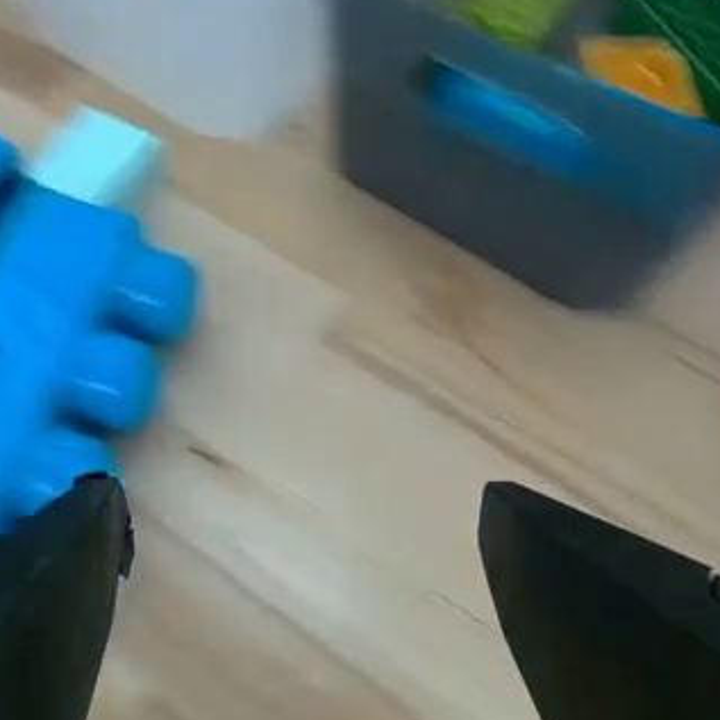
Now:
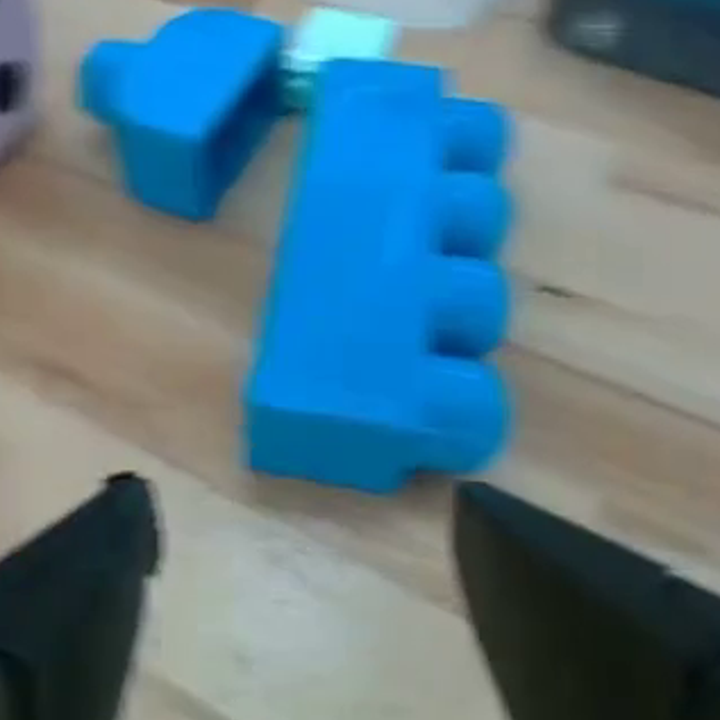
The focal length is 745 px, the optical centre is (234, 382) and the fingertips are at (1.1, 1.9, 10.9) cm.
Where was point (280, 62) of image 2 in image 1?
[24, 173]
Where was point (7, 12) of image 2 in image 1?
out of view
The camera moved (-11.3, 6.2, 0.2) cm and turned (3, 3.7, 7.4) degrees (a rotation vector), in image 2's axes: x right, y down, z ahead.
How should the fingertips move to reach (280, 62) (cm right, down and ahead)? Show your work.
In image 1: (24, 173)
Lens distortion: small
Corrected for the turn = (24, 173) rotated by (-3, -3.7, -7.4) degrees = (-49, 242)
Parallax in x = -49 - 280 = -329 px
Pixels from centre = -49 - 234 = -283 px
Depth = (focal length · move right - pixels from centre · move ahead) / parallax = (745 · (-11.3) - (-283) · 0.2) / (-329) = (-8418.5 - (-56.6)) / (-329) = -8361.9 / (-329) = 25.4 cm
Right of the camera = (x - centre x) · depth / focal length = (280 - 234) · 25.4 / 745 = 1.6 cm
Down from the camera = (y - centre y) · depth / focal length = (62 - 382) · 25.4 / 745 = -10.9 cm
From the fingertips = (right, down, depth) - fingertips = (1.6, -10.9, 25.4) - (1.1, 1.9, 10.9) = (0.5, -12.8, 14.5) cm
Between the fingers? no
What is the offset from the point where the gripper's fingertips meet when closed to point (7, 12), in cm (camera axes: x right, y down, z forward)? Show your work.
In image 1: out of view, so can't triangulate
Depth ≈ 21.9 cm
Right of the camera = (x - centre x) · depth / focal length = (7 - 234) · 21.9 / 745 = -6.7 cm
Down from the camera = (y - centre y) · depth / focal length = (12 - 382) · 21.9 / 745 = -10.9 cm
From the fingertips = (right, down, depth) - fingertips = (-6.7, -10.9, 21.9) - (1.1, 1.9, 10.9) = (-7.8, -12.8, 11.0) cm
Between the fingers? no
